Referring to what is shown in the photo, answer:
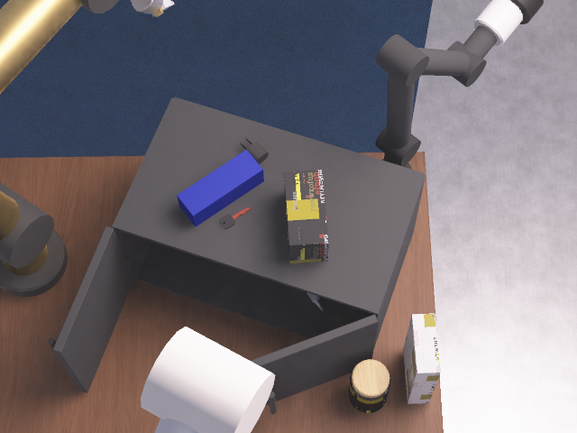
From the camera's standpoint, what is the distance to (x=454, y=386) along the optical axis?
2.84 metres

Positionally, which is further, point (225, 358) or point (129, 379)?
point (129, 379)

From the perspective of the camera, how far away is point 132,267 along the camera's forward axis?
193.3 cm

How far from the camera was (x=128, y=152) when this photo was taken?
99.58 inches

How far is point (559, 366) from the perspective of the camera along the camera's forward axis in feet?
9.36

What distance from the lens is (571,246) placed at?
3.00 m

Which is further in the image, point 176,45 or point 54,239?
point 176,45

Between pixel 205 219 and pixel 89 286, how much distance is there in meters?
0.21

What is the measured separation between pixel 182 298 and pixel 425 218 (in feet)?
1.54

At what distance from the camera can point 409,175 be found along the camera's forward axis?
5.919 ft

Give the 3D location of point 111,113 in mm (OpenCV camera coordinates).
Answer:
(-384, -224, 2369)

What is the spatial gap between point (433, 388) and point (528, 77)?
1661 millimetres

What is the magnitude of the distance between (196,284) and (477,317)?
3.831 feet

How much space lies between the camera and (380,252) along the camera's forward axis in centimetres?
174.7

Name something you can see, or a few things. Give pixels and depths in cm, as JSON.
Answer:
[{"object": "block", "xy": [221, 188], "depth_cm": 175.2}, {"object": "plug", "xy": [256, 152], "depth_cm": 180.3}]

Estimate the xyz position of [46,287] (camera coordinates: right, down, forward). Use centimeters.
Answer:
(-43.4, 12.7, 195.7)

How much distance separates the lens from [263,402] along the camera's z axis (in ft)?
3.48

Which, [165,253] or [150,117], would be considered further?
[150,117]
